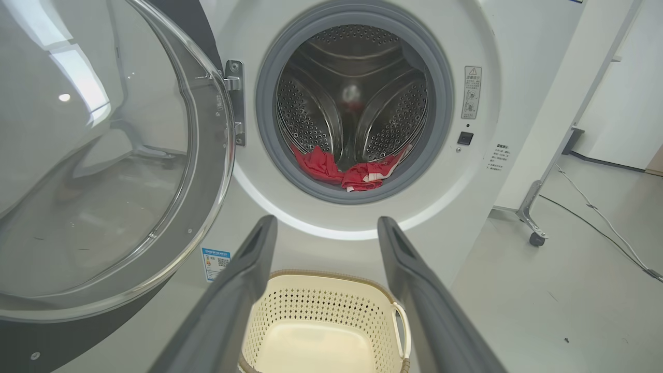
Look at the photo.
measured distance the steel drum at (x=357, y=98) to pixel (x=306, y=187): 32.6 cm
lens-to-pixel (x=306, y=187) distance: 49.2 cm
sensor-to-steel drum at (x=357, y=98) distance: 67.2 cm
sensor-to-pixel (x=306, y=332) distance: 54.0 cm
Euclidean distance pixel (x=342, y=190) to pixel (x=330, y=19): 27.8 cm
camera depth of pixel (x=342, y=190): 49.7 cm
